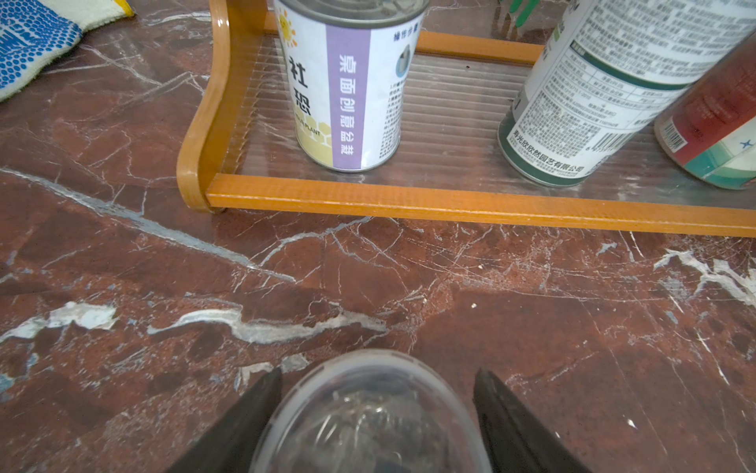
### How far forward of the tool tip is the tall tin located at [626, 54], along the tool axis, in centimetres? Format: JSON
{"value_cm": 8.2}

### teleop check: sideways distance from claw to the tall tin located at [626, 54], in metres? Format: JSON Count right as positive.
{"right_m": 0.116}

